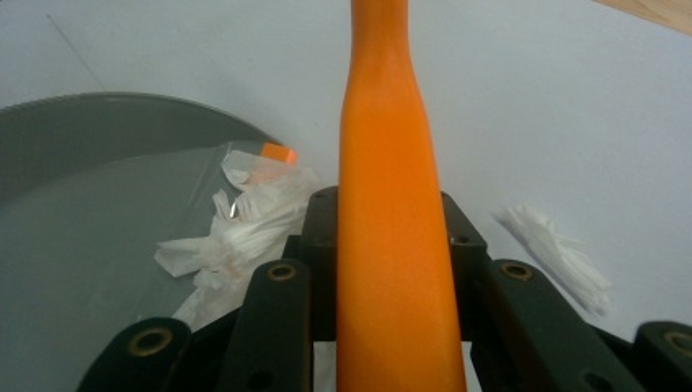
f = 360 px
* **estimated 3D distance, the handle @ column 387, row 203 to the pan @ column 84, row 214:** 16.2 centimeters
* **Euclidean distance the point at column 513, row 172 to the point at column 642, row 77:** 11.6 centimeters
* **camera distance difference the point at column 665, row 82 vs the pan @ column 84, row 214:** 3.8 centimeters
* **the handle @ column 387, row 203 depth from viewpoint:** 7.9 centimeters
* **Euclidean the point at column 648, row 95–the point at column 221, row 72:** 25.4 centimeters
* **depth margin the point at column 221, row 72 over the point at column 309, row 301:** 15.9 centimeters
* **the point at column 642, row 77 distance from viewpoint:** 21.0 centimeters
